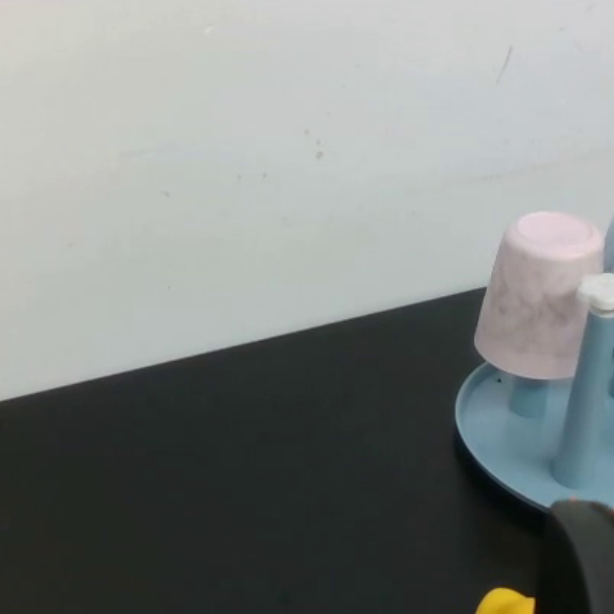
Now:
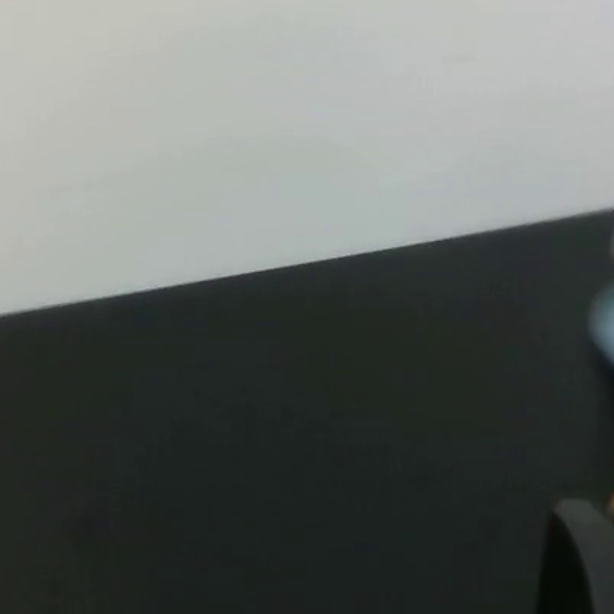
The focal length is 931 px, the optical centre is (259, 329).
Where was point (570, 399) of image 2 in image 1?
[433, 499]
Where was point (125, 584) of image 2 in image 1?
out of view
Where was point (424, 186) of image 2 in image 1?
[283, 278]
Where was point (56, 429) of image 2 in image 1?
out of view
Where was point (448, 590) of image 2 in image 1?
out of view
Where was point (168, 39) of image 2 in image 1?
[10, 146]
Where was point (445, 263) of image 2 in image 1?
[308, 355]
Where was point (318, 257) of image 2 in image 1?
[181, 352]
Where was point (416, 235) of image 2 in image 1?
[279, 325]
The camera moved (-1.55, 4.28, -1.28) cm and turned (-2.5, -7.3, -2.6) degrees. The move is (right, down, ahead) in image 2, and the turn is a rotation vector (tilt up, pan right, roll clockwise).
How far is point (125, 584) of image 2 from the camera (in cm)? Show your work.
Match in image 1: out of view, so can't triangulate
Depth ≈ 47.6 cm
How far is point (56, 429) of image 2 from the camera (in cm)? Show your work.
Match in image 1: out of view, so can't triangulate
Depth ≈ 58.0 cm
